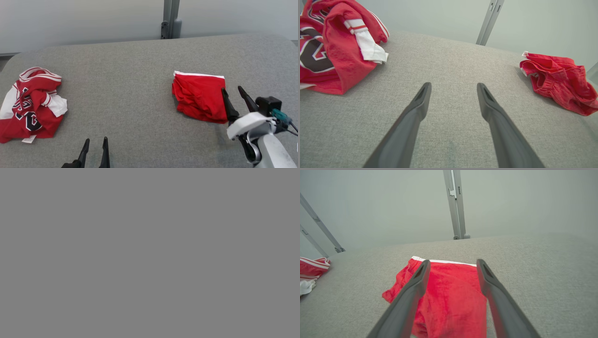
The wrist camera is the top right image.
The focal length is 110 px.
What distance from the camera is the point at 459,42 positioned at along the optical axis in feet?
1.396

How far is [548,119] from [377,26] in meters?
0.401

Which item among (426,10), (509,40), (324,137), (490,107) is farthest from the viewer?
(509,40)

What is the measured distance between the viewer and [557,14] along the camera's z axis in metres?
0.644

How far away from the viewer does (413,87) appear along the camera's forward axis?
20.7cm

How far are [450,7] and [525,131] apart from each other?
0.667 m

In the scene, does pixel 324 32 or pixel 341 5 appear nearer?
pixel 324 32

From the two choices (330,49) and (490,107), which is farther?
(330,49)

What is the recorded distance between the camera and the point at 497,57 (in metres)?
0.370

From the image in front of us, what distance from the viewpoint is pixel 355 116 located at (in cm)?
15.3

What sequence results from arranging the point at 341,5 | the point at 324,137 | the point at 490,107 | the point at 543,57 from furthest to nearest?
1. the point at 543,57
2. the point at 341,5
3. the point at 324,137
4. the point at 490,107

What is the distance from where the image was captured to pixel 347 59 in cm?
15.1

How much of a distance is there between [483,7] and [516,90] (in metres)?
0.570

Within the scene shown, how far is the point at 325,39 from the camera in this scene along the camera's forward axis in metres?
0.135

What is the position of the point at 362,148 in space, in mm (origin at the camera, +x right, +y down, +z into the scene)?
(-104, 82, 132)

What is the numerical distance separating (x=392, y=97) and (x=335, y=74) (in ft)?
0.316

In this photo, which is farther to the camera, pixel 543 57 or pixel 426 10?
pixel 426 10

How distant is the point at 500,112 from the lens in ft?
0.237

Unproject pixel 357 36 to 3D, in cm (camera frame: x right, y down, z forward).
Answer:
(-14.1, -6.8, 17.1)

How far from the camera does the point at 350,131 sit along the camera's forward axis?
140mm

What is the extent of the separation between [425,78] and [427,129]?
0.100 meters

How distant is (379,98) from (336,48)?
0.287ft

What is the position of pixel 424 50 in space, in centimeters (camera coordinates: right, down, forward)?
(-6.4, -7.9, 30.7)
